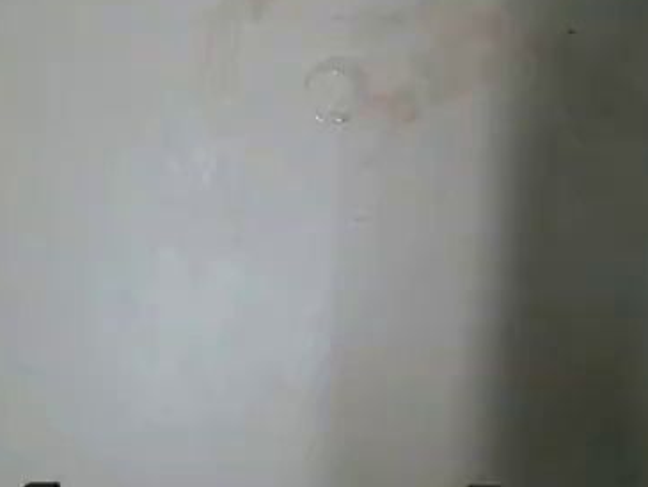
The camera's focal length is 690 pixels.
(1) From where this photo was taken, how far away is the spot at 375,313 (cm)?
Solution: It's 61.7 cm away.
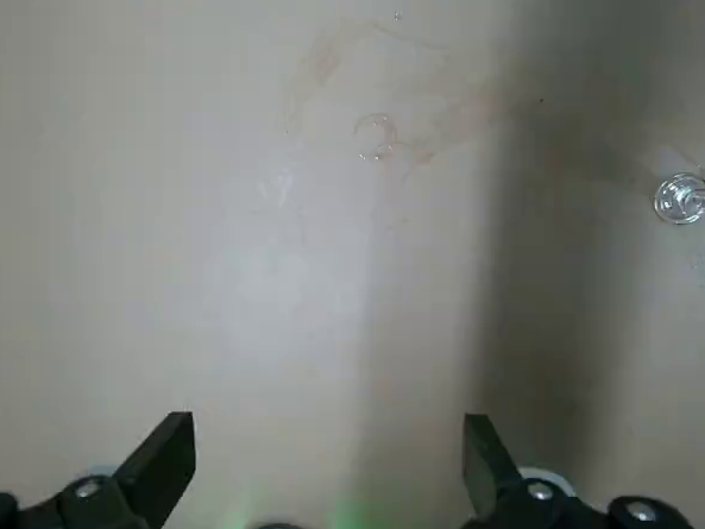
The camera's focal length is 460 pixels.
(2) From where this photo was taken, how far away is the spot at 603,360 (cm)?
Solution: It's 58.8 cm away.
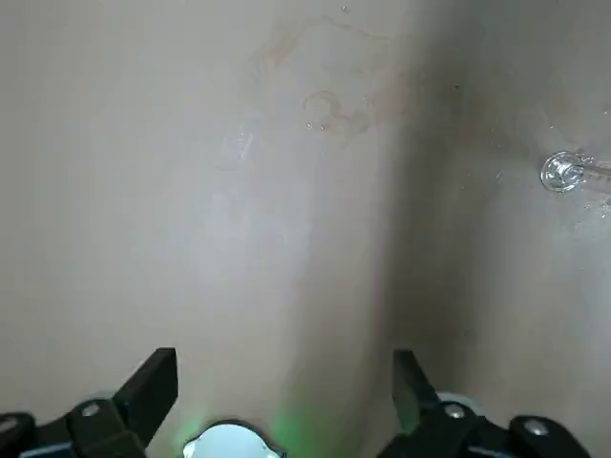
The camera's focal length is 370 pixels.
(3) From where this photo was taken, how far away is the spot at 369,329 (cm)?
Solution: It's 63.6 cm away.
